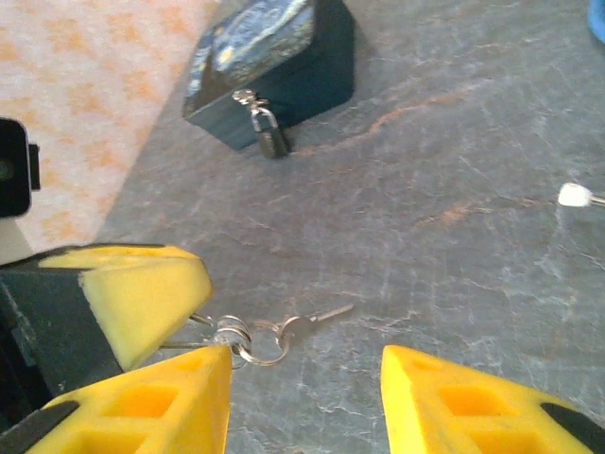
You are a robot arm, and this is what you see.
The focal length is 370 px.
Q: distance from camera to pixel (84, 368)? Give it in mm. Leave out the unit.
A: 123
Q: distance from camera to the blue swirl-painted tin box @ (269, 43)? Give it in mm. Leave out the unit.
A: 337
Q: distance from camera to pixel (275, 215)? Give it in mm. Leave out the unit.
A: 358
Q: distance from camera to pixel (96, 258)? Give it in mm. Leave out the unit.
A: 143
